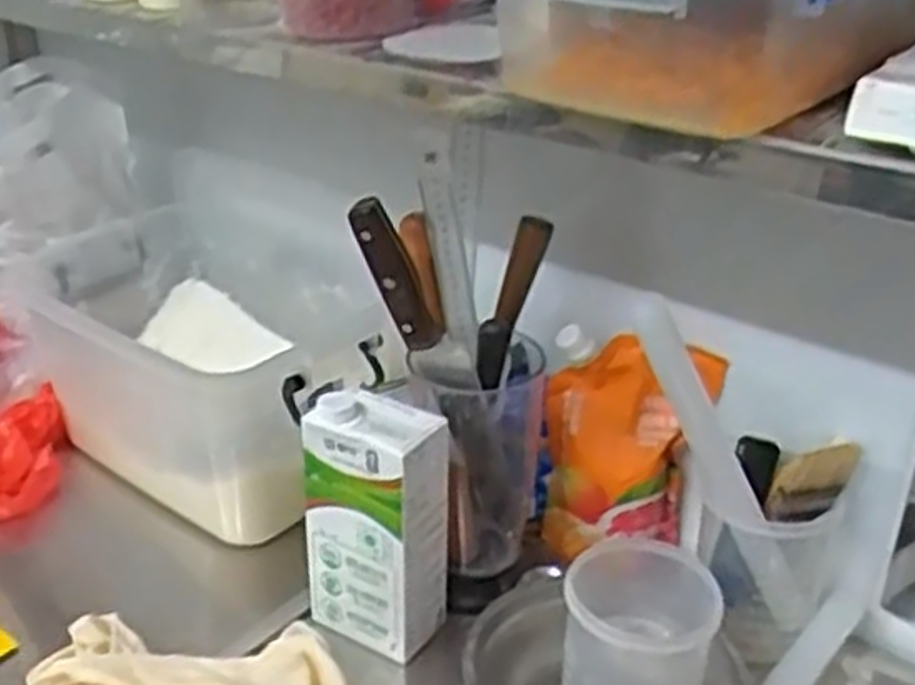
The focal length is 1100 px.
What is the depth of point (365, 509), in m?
0.808
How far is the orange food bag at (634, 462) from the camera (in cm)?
89.0
